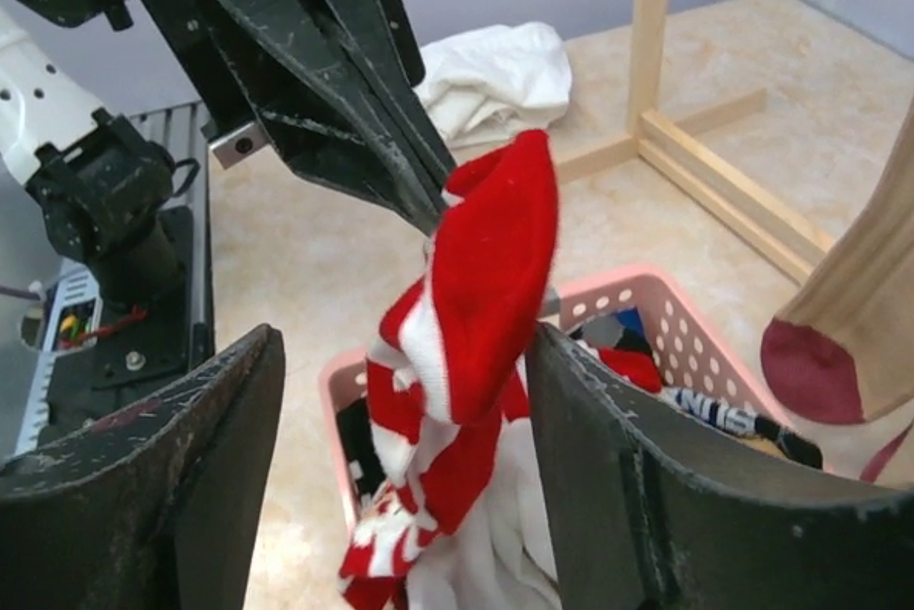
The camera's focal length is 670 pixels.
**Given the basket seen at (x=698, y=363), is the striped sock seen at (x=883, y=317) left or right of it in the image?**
right

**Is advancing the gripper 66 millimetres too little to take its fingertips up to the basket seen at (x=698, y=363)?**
Yes.

